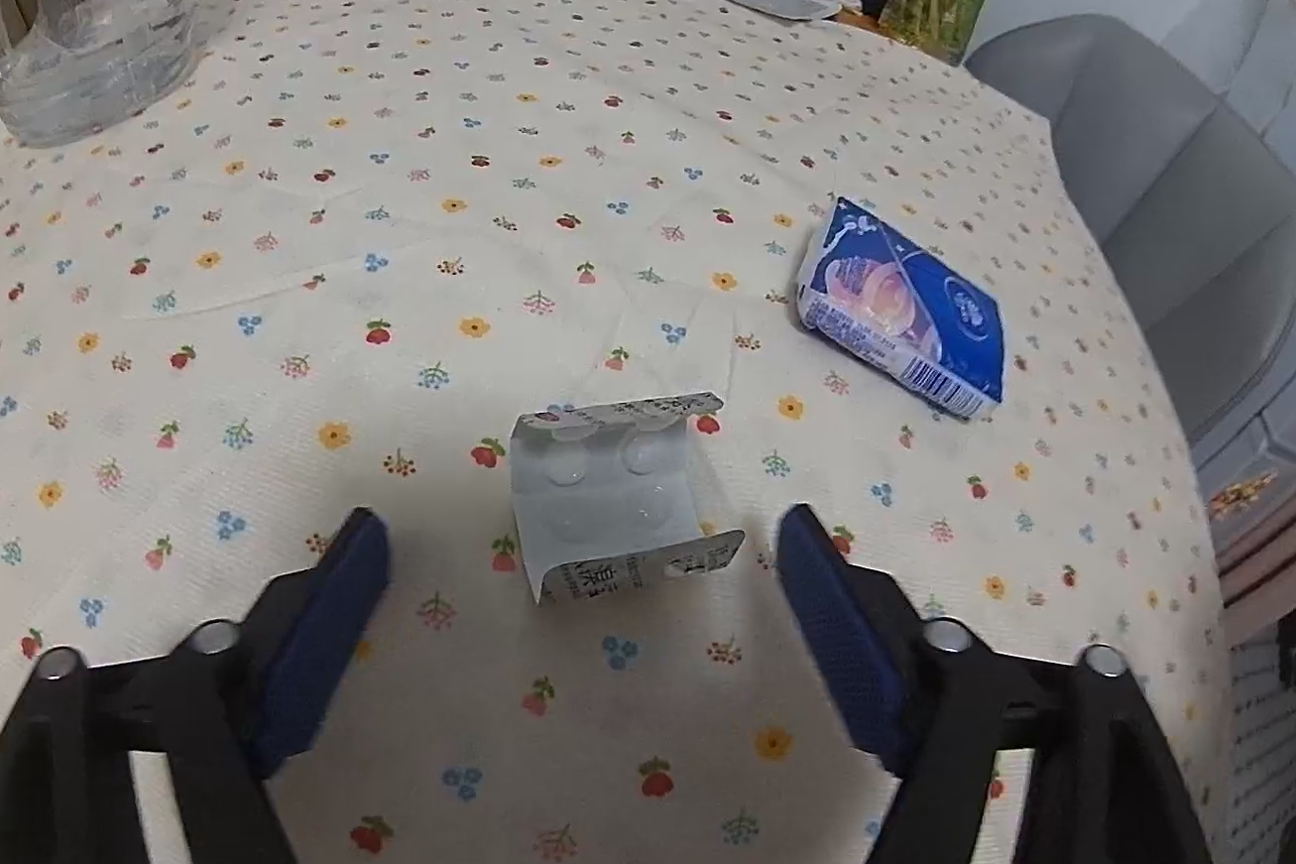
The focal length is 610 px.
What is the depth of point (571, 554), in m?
0.12
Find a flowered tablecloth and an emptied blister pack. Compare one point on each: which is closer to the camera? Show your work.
Flowered tablecloth: pixel (282, 315), depth ≈ 15.4 cm
Emptied blister pack: pixel (624, 504), depth ≈ 13.2 cm
Depths: 13.2 < 15.4
Closer to the camera: emptied blister pack
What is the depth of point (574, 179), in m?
0.21
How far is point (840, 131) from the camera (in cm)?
27.8
